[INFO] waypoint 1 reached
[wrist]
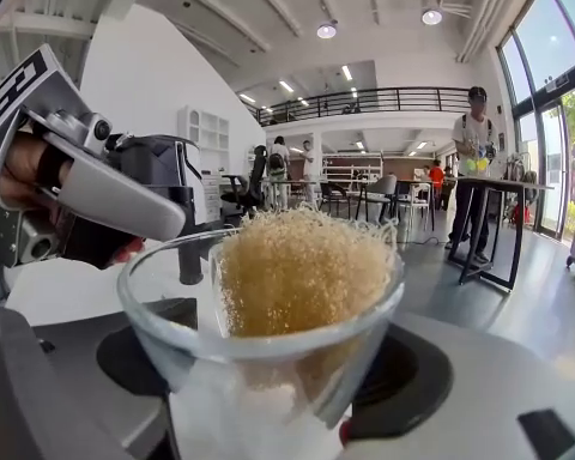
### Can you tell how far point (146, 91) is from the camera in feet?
5.4

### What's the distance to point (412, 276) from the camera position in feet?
4.1

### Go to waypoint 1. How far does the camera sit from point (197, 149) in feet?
4.8

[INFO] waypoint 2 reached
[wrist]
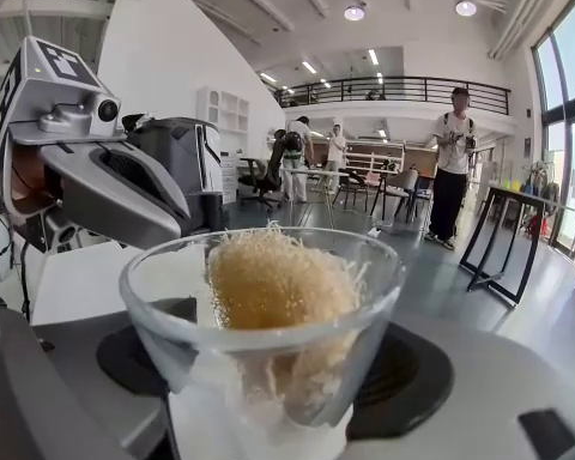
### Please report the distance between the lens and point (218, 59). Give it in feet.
7.1

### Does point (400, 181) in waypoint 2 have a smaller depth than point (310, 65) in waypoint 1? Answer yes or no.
yes

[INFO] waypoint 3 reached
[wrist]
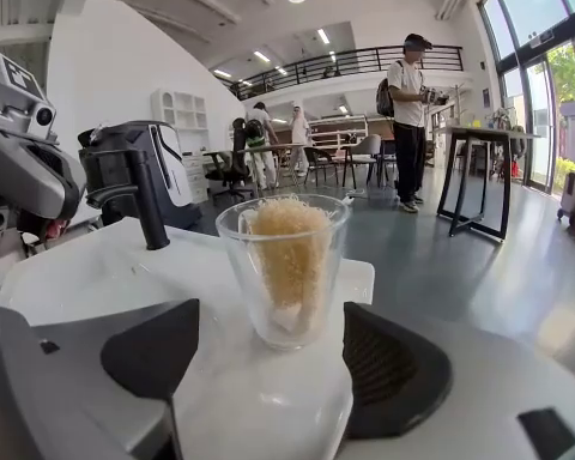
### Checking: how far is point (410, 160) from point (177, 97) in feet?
10.9

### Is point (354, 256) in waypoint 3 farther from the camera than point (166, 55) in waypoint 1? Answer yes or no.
no

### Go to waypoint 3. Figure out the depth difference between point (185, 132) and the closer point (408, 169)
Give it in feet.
3.2

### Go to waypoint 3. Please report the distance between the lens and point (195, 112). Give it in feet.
8.2

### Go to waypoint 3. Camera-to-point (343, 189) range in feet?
8.4

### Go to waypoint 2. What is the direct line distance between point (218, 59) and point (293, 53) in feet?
14.8

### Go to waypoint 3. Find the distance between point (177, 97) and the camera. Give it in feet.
7.0

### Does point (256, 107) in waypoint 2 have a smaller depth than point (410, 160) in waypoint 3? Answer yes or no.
no

